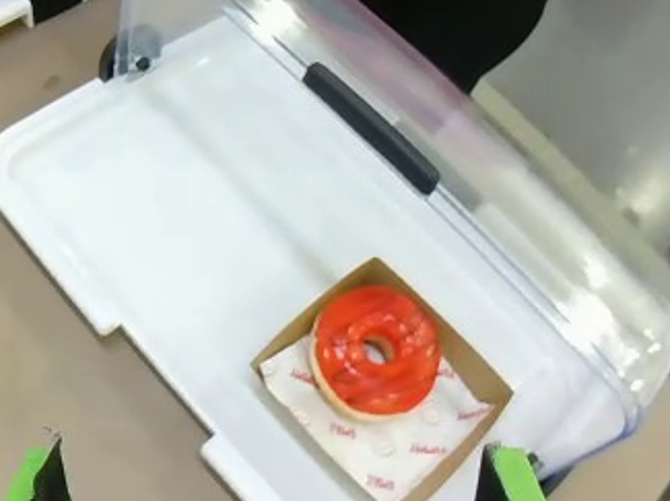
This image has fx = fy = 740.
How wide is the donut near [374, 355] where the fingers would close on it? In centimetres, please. About 9.0 centimetres across.
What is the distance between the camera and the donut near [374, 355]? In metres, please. About 0.502 metres.
